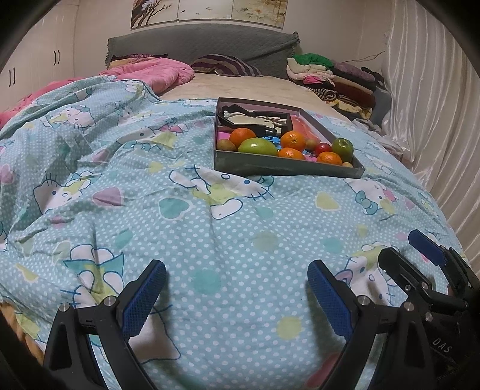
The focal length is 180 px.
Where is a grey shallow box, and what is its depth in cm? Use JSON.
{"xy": [285, 169], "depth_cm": 21.8}
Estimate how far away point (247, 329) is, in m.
0.103
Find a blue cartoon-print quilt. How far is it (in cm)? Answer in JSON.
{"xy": [179, 210], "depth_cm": 15.7}
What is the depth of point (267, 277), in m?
0.133
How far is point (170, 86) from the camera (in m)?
0.701
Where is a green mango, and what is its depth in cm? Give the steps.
Pixel: (258, 146)
Opposite edges: (240, 144), (276, 147)
Size in pixels = √((276 − 240)² + (147 − 144)²) = 36 px
Physical size ≈ 4.4 cm
Distance = focal length × physical size / size in pixels = 180 × 4.4 / 36 = 22.0 cm
